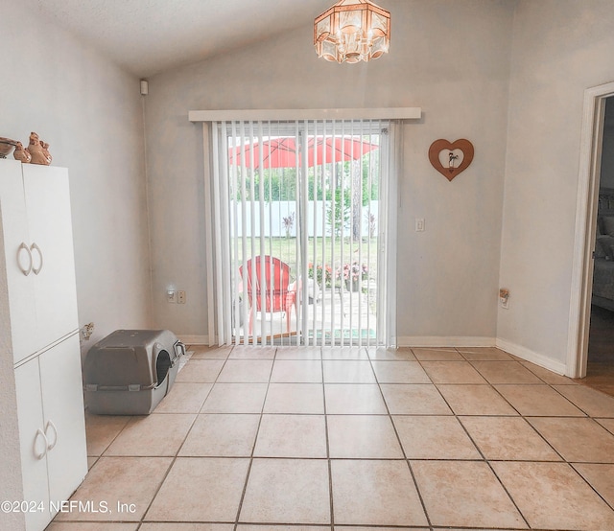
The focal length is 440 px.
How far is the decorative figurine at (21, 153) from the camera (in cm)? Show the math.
Edges: (21, 142), (21, 162)
Real size ~ 8.3 cm
Apparent size = 162 - 142 = 20 px
Distance = focal length * real size / apparent size = 440 * 8.3 / 20 = 182.6 cm
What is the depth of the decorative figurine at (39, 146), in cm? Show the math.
Edges: (34, 132), (41, 165)
Real size ~ 14.7 cm
Apparent size = sqrt((41 - 34)**2 + (165 - 132)**2) = 34 px
Distance = focal length * real size / apparent size = 440 * 14.7 / 34 = 190.2 cm
